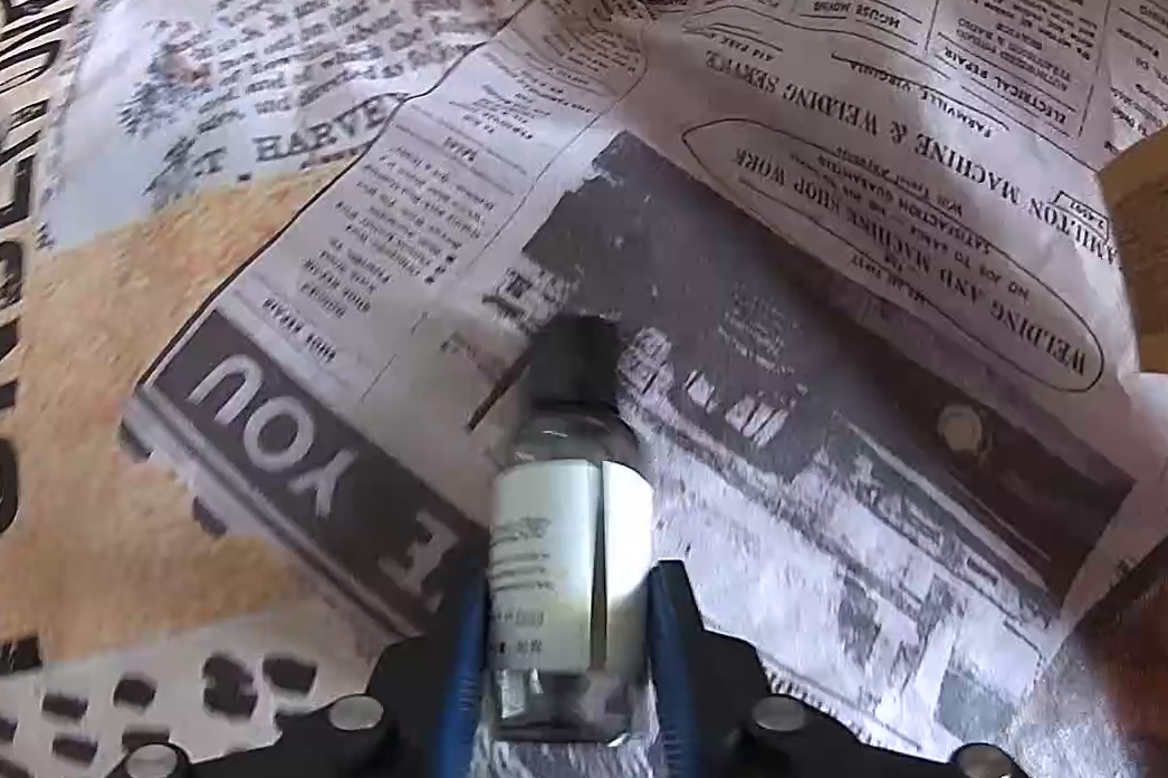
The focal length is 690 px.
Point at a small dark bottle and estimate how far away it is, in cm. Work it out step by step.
Position in the image: (571, 551)
Edge pixels: (492, 525), (651, 531)
Size in the image = √((651 − 492)² + (531 − 525)²) = 159 px
Physical size ≈ 2.6 cm
Distance = focal length × physical size ÷ size in the image = 690 × 2.6 ÷ 159 = 11.3 cm
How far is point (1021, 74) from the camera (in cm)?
11.8
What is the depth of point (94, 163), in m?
0.15
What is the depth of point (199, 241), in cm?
14.2
